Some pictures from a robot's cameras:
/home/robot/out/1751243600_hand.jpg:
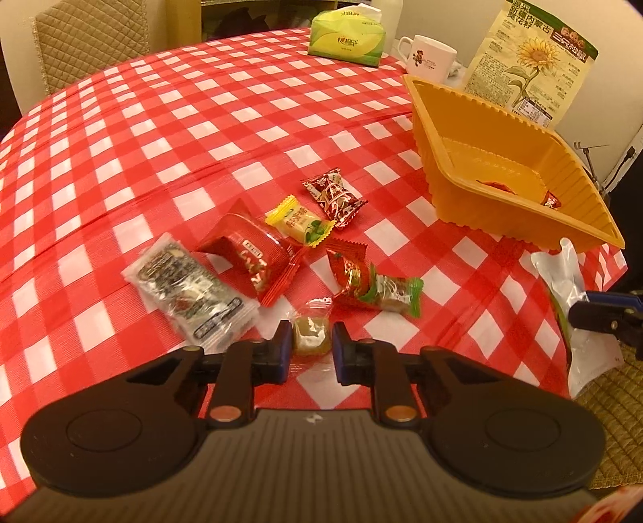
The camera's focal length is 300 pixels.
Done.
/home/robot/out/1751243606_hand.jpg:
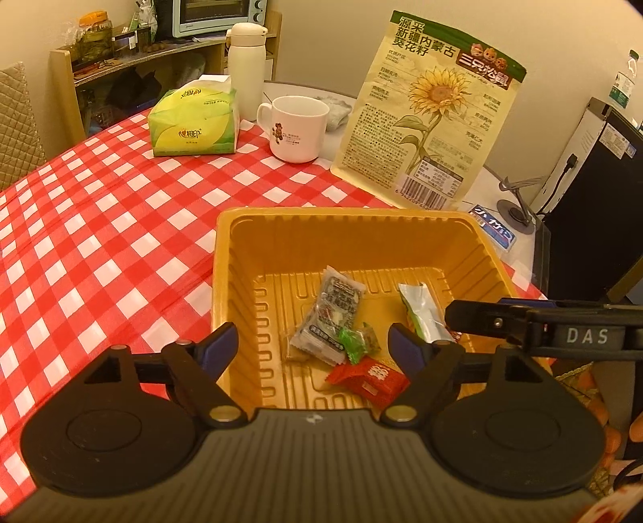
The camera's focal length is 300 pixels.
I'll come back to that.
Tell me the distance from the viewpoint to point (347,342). 24.1 centimeters
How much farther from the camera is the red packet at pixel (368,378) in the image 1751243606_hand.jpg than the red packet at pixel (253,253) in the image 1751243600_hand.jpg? 3.7 centimeters
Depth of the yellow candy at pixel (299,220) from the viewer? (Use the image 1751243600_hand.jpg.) 22.0 centimeters
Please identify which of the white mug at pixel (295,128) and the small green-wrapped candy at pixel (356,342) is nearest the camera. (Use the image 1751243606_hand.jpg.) The small green-wrapped candy
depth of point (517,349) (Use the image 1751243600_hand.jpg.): 19.2 centimeters
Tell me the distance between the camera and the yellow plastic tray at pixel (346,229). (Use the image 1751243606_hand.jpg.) 29.1 centimeters
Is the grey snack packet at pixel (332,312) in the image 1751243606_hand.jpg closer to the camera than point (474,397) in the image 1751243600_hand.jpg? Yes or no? No
